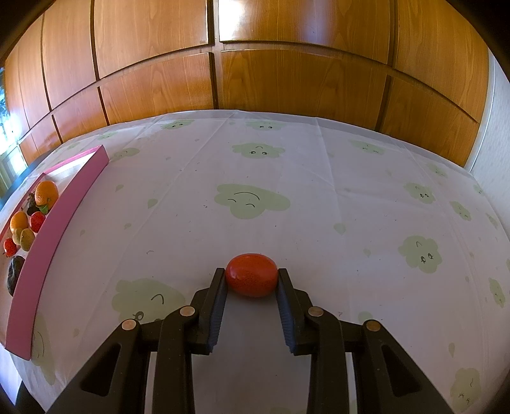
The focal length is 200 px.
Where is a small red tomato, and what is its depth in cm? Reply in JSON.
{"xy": [250, 273], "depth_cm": 10.7}
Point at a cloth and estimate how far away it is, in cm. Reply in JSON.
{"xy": [374, 224], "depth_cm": 15.9}
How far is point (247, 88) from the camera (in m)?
0.359
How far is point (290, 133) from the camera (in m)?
0.287
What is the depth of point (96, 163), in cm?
20.7
